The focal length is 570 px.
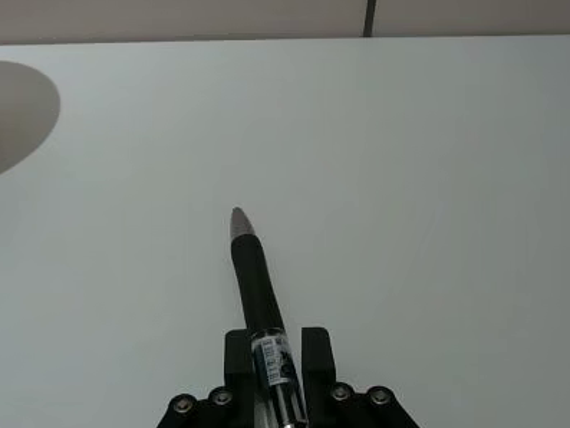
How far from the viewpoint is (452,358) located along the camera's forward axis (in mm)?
201

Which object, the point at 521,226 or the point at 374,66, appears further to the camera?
the point at 374,66

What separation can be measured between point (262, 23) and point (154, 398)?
0.637 ft

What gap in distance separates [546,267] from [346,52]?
144 millimetres

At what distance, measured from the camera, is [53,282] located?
0.698 ft

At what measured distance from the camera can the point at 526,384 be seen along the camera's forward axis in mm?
197

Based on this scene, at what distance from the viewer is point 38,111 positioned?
262mm

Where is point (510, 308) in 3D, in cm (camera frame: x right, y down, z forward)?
(8.3, 3.4, 21.3)

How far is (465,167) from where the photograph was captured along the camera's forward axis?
0.250m

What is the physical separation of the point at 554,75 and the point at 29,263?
26.0 centimetres

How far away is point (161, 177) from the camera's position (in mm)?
242

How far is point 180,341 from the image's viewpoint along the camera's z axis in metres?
0.202

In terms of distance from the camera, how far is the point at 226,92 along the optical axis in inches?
10.76

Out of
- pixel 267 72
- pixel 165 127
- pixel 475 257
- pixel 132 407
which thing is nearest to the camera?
pixel 132 407

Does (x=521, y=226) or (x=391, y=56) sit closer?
(x=521, y=226)

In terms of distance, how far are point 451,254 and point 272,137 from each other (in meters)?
0.093

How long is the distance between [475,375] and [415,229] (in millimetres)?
60

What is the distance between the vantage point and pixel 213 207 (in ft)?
0.768

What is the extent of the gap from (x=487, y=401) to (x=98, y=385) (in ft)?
0.428

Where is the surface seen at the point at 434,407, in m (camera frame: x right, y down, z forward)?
(0.049, 0.063, 0.191)

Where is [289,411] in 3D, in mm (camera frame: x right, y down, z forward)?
(1, 52, 154)

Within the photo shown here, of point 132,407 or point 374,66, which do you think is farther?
point 374,66

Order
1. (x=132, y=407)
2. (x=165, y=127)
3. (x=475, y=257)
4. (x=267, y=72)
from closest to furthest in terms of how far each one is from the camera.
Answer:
(x=132, y=407) → (x=475, y=257) → (x=165, y=127) → (x=267, y=72)
